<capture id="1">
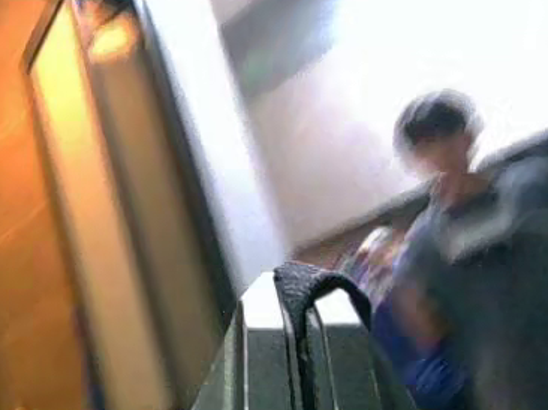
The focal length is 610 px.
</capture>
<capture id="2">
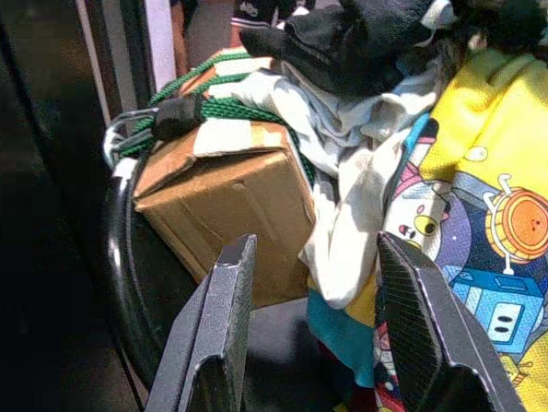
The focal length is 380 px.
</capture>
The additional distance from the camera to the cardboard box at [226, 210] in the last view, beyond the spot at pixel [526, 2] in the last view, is 2.5 in.
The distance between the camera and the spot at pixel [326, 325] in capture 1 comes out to 3.4 in.
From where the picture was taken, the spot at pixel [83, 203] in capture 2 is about 11.7 in away.
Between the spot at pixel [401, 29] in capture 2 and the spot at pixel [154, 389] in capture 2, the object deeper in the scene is the spot at pixel [401, 29] in capture 2.
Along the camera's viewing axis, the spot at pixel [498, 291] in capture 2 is 7.2 in out.
